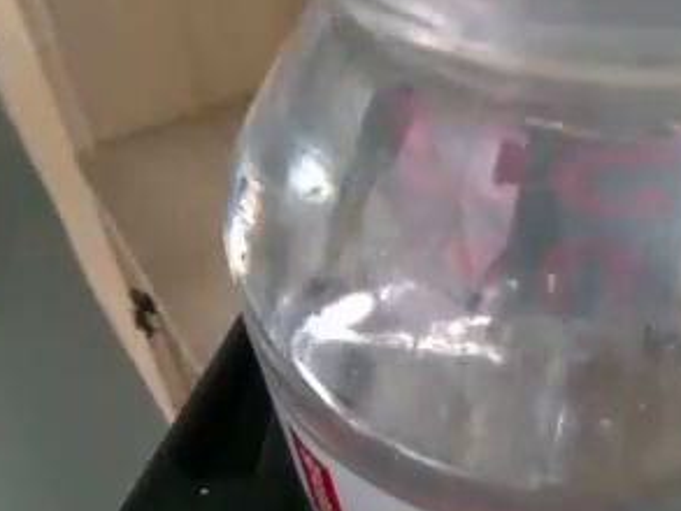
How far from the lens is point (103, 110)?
2.678ft

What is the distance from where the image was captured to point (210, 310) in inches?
26.09

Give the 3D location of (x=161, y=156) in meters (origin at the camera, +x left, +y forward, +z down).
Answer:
(0.183, 0.825, -0.102)

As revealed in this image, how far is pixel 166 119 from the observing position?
2.808 ft

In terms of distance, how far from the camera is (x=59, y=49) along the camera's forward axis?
0.760 m

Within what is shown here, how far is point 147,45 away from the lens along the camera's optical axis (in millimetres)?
796

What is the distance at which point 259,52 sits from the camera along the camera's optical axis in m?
0.857

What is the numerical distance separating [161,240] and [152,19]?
8.80 inches

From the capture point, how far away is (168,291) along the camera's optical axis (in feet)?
2.245

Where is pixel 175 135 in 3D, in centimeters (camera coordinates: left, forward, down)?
(17.3, 84.9, -12.7)

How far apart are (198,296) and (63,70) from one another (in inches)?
10.74

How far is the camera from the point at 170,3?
0.781 metres

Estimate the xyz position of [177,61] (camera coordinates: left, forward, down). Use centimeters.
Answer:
(16.5, 82.1, -20.0)

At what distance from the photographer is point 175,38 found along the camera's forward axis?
31.67 inches

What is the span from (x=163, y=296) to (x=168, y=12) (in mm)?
295
